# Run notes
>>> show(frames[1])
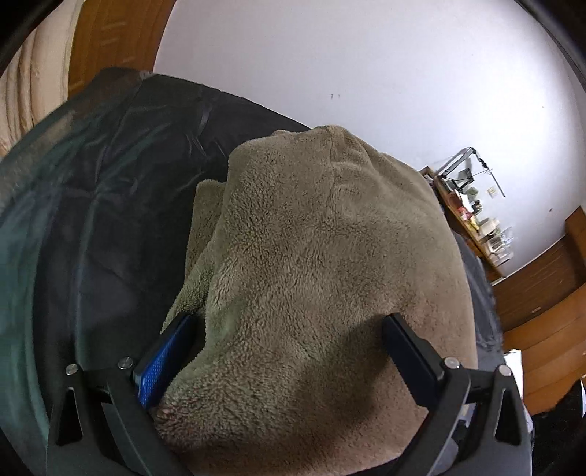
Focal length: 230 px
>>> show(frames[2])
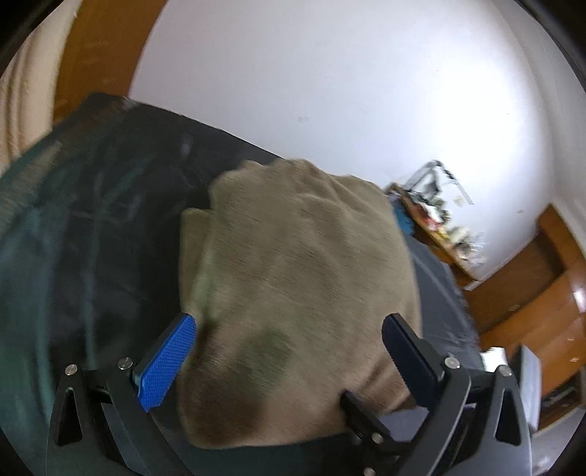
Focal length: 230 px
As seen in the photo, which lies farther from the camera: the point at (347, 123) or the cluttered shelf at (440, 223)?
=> cluttered shelf at (440, 223)
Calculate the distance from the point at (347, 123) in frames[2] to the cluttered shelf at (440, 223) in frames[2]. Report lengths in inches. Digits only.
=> 41.7
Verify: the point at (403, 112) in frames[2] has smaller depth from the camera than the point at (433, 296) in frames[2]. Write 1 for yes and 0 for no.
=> 0
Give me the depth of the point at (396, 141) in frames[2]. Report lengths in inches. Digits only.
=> 53.2
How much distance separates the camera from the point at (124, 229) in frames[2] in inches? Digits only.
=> 6.2
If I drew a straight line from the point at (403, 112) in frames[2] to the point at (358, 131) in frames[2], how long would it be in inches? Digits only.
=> 14.2
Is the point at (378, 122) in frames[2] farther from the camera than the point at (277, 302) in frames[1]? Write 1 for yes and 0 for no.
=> 1
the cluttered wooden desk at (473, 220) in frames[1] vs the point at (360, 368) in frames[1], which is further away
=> cluttered wooden desk at (473, 220) in frames[1]
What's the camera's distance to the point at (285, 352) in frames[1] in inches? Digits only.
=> 3.5
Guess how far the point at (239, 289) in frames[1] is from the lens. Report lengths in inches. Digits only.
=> 3.9
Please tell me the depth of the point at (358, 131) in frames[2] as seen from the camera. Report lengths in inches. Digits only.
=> 52.0
